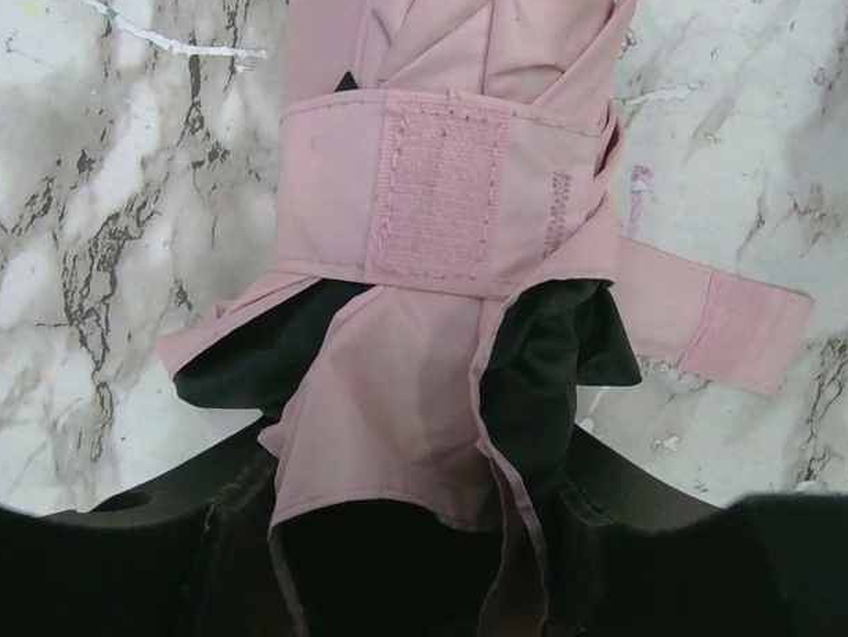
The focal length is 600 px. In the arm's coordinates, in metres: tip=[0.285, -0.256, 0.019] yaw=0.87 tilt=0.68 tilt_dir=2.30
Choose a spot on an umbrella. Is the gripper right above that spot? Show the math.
Umbrella: at (429, 319)
Spot straight below the gripper: (420, 387)
Gap right in the picture ≈ -0.003 m
Gap up in the picture ≈ 0.029 m
Picture right, in the arm's axes = (cos(yaw), sin(yaw)) = (cos(0.87), sin(0.87)) = (0.645, 0.764)
Picture up, in the arm's axes = (-sin(yaw), cos(yaw)) = (-0.764, 0.645)
Move = gap right * picture right + gap up * picture up = -0.003 * (0.645, 0.764) + 0.029 * (-0.764, 0.645) = (-0.024, 0.016) m
New position = tip + move = (0.285, -0.256) + (-0.024, 0.016) = (0.261, -0.240) m
Distance to move = sqrt((-0.024)^2 + 0.016^2) = 0.029 m
Lined up (within 0.02 m)? 0.029 >= 0.02, so no
